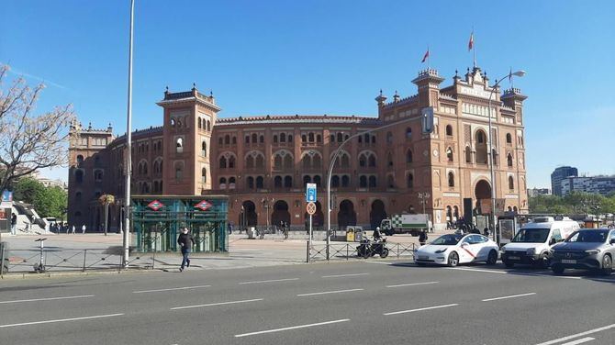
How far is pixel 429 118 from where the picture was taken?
2048 centimetres

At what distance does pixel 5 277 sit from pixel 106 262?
204 inches

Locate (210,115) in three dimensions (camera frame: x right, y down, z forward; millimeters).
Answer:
(-13695, -8113, 68562)

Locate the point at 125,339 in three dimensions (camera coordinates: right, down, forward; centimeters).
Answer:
(-263, 242, 699)

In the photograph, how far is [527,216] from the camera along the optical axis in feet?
116

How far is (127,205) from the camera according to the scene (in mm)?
19969

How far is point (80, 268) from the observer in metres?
18.6

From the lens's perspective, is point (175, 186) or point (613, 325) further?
point (175, 186)

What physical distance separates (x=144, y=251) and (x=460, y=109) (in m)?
51.5

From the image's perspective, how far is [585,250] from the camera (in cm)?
1574

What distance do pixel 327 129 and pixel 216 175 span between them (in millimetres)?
17250

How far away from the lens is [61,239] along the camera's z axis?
46000mm

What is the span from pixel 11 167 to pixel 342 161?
53.6 m

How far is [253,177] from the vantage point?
69.8 metres

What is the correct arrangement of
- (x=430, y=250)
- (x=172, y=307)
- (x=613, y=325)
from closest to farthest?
(x=613, y=325) → (x=172, y=307) → (x=430, y=250)

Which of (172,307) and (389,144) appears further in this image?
(389,144)

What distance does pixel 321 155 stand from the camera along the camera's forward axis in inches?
2749

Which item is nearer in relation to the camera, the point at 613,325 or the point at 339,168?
the point at 613,325

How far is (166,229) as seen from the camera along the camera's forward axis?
25375mm

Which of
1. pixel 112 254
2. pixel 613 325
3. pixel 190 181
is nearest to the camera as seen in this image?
pixel 613 325

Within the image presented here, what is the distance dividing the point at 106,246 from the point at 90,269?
17095mm

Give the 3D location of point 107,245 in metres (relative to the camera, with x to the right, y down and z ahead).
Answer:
(-14.68, 5.37, 35.66)

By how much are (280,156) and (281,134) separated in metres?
3.18
